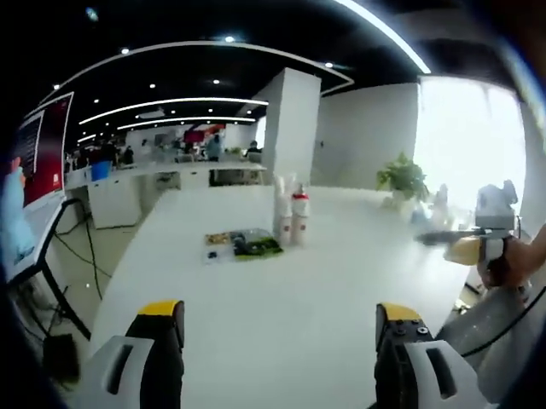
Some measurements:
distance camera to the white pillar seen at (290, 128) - 254.6 cm.
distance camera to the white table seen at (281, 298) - 29.3 cm.
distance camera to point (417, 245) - 52.1 cm.
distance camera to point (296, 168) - 286.7 cm.
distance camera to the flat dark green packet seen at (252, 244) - 44.9 cm.
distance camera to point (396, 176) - 93.0 cm.
